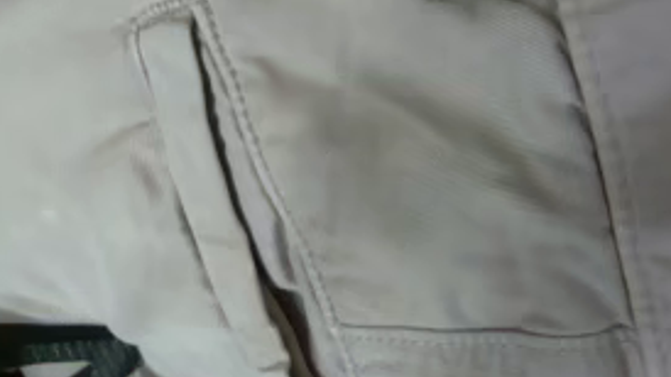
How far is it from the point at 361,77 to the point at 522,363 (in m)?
0.07

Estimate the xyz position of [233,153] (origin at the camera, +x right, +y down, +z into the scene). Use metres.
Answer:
(-0.024, -0.008, 0.184)

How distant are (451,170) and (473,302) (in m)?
0.03

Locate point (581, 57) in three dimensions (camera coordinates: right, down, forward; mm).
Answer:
(41, -23, 150)

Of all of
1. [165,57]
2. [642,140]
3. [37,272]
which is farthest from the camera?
[37,272]

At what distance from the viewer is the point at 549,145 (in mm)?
159

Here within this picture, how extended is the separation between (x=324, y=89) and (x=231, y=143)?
0.03 m

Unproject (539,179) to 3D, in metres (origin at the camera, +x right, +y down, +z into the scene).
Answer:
(0.037, -0.002, 0.162)

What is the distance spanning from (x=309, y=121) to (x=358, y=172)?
0.60 inches

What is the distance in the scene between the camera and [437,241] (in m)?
0.17

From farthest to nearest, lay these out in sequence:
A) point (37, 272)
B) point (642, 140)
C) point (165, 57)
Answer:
point (37, 272) > point (165, 57) > point (642, 140)

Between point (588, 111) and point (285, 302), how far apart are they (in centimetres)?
8.3

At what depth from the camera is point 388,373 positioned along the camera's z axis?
18.3 cm

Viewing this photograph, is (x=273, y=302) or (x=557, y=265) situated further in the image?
(x=273, y=302)

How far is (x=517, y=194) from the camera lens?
16.5 cm

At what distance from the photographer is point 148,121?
0.19 m

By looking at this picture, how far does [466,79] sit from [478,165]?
17 millimetres

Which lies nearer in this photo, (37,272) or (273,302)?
(273,302)

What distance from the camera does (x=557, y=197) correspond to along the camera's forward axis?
0.531 feet

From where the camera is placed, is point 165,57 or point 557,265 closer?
point 557,265

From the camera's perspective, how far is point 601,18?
0.15m

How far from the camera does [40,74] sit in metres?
0.20

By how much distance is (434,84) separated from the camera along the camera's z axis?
0.16 metres
